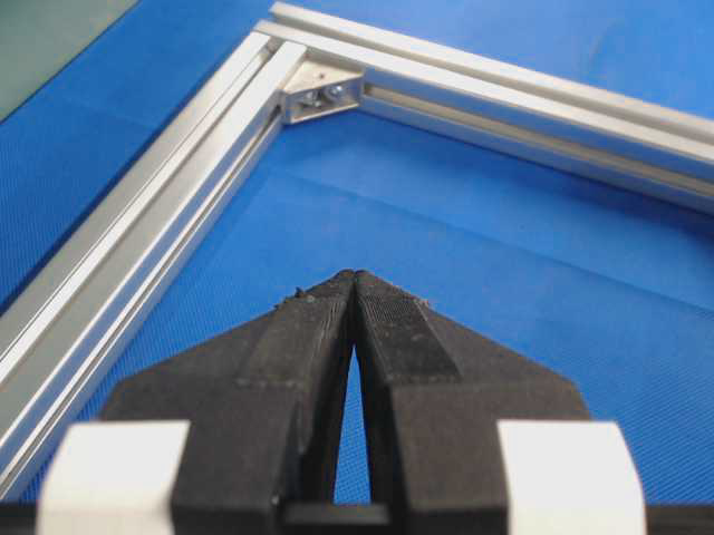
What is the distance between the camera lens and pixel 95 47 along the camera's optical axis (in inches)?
14.17

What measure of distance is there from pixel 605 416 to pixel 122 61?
0.275 metres

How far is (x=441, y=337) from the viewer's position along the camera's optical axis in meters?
0.096

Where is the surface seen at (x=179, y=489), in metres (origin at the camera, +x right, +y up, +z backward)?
(-0.015, -0.020, -0.062)

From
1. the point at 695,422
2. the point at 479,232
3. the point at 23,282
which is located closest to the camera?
the point at 695,422

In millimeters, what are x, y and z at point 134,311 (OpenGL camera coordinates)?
(-74, -17, -250)

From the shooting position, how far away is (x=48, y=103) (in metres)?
0.331

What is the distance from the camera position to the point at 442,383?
0.076 metres

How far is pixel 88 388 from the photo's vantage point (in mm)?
235

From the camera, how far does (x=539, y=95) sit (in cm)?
30.9

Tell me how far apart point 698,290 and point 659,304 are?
0.77 inches

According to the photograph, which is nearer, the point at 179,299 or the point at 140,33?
the point at 179,299

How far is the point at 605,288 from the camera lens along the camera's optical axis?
276 mm

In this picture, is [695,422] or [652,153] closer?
[695,422]

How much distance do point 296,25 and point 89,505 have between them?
0.308 metres

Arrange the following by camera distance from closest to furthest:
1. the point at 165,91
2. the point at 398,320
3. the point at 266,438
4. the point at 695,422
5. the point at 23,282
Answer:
the point at 266,438 → the point at 398,320 → the point at 695,422 → the point at 23,282 → the point at 165,91

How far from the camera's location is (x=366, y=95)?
0.327 metres

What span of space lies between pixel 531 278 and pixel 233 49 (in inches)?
7.66

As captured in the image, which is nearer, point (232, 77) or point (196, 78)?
point (232, 77)

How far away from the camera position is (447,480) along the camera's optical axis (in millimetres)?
63

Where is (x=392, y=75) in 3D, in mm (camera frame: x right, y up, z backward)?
(21, 83, -313)

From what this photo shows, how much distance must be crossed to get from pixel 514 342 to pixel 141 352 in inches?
5.25

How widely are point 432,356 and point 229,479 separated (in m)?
0.033
